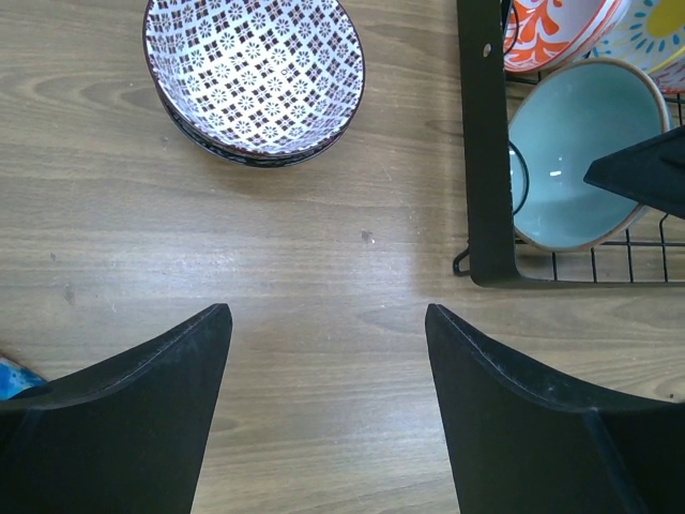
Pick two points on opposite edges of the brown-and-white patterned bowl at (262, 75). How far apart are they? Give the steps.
True size ≈ 11.2 cm
Opposite edges: (153, 80), (364, 80)
Apparent size = 364 - 153 = 211 px
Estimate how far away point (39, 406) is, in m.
0.06
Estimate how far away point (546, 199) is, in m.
0.30
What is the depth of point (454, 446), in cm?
11.4
